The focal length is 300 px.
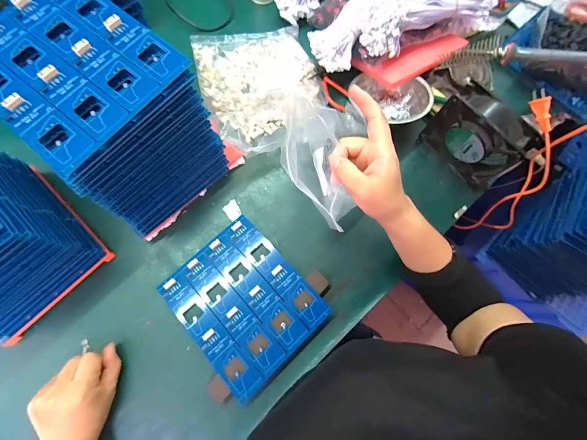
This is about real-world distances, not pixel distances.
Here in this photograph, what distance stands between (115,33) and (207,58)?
23.7cm

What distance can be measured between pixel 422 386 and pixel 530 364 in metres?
0.094

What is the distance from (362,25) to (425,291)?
15.98 inches

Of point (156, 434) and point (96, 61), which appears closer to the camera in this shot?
point (96, 61)

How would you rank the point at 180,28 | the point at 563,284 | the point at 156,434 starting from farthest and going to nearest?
the point at 563,284, the point at 180,28, the point at 156,434

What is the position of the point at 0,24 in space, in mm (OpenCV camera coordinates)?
(-299, -200, 289)

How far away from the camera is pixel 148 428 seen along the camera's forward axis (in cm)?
38.5

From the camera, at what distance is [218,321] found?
1.353 feet

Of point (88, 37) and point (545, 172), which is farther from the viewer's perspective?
point (545, 172)

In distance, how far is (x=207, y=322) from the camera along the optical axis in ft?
1.354

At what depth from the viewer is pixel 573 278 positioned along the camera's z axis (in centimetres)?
64.2

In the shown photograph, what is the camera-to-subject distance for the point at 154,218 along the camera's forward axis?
16.49 inches

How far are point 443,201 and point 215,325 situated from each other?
394 mm

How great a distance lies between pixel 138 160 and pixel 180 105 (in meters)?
0.078

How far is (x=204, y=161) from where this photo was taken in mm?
418

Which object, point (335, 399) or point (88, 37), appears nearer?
point (335, 399)

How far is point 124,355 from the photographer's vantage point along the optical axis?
1.347 ft

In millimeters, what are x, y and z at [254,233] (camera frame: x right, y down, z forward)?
(-59, 19, 448)

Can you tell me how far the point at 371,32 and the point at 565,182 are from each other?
1.850ft

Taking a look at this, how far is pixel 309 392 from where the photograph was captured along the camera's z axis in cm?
27.8

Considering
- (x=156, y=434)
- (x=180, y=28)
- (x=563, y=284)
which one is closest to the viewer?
(x=156, y=434)

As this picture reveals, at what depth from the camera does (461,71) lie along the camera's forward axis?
0.533 meters

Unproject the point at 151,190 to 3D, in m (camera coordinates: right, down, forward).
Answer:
(-0.183, -0.039, 0.378)
